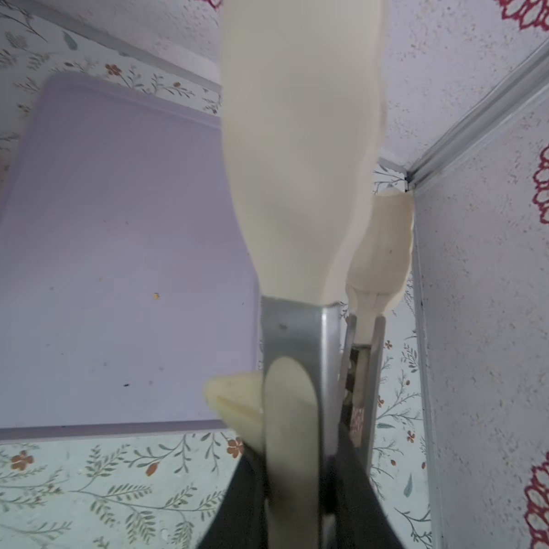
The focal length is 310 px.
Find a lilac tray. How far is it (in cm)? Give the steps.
Pixel: (107, 311)
Opposite edges: (69, 436), (190, 109)
Size in pixels = sqrt((190 - 69)^2 + (436 - 109)^2) = 349 px
Real size: about 38.9 cm
Depth = focal length * real size / size in pixels = 310 * 38.9 / 349 = 34.6 cm
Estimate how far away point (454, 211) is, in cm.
55.6
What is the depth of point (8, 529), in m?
0.24
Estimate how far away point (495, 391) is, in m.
0.42
